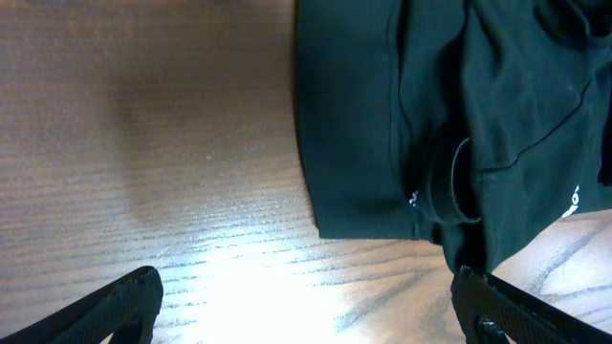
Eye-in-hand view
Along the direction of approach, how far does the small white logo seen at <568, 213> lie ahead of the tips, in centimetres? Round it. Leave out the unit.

14

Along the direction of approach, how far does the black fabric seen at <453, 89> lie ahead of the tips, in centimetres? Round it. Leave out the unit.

14

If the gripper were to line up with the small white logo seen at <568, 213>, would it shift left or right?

right

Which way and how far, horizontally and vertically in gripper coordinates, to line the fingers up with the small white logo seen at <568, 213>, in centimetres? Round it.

21 right; 7 down

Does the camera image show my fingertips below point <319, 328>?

no

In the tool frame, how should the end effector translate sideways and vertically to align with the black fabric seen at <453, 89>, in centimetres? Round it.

10 right; 3 up

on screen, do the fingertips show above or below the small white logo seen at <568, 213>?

below

